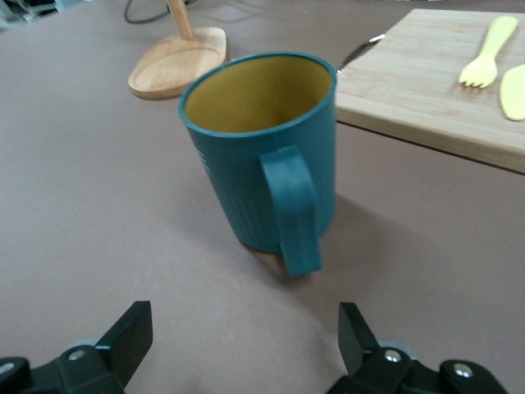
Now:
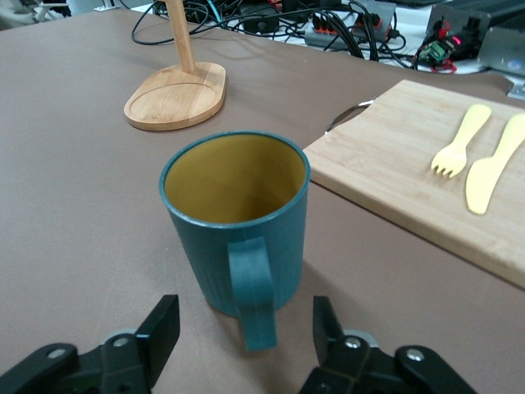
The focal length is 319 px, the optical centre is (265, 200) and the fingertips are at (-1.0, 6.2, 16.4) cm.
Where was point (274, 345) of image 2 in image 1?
[319, 267]
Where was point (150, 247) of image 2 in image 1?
[176, 202]
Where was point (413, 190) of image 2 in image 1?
[442, 108]
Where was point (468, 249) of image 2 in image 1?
[512, 156]
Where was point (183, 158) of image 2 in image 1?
[199, 88]
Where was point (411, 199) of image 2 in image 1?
[441, 118]
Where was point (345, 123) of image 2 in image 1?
[358, 59]
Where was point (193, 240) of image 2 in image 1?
[221, 164]
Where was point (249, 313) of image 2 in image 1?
[292, 227]
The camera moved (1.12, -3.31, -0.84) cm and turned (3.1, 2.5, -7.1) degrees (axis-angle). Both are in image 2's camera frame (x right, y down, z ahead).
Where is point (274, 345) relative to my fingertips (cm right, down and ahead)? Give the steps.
Match in image 1: (319, 267)
Lens distortion: small
Without the rotation = (319, 267) rotated by (-3.1, -2.5, 7.1) degrees = (296, 290)
Parallax in y = 290 - 345 = -55 px
Pixels from centre = 290 - 200 = 90 px
Depth = (focal length * move down - pixels from centre * move ahead) / parallax = (319 * (-3.31) - 90 * (-0.84)) / (-55) = (-1055.89 - (-75.6)) / (-55) = -980.29 / (-55) = 17.8 cm
Right of the camera = (x - centre x) * depth / focal length = (274 - 265) * 17.8 / 319 = 0.5 cm
Down from the camera = (y - centre y) * depth / focal length = (345 - 200) * 17.8 / 319 = 8.1 cm
From the fingertips = (right, down, depth) - fingertips = (0.5, 8.1, 17.8) - (-1.0, 6.2, 16.4) = (1.5, 1.9, 1.4) cm
Between the fingers? no
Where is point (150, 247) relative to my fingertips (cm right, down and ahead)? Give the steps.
Match in image 1: (176, 202)
Lens distortion: small
Without the rotation = (176, 202) rotated by (-3.1, -2.5, 7.1) degrees = (160, 207)
Parallax in y = 207 - 247 = -40 px
Pixels from centre = 207 - 200 = 7 px
Depth = (focal length * move down - pixels from centre * move ahead) / parallax = (319 * (-3.31) - 7 * (-0.84)) / (-40) = (-1055.89 - (-5.88)) / (-40) = -1050.01 / (-40) = 26.3 cm
Right of the camera = (x - centre x) * depth / focal length = (150 - 265) * 26.3 / 319 = -9.5 cm
Down from the camera = (y - centre y) * depth / focal length = (247 - 200) * 26.3 / 319 = 3.9 cm
From the fingertips = (right, down, depth) - fingertips = (-9.5, 3.9, 26.3) - (-1.0, 6.2, 16.4) = (-8.5, -2.3, 9.9) cm
Between the fingers? no
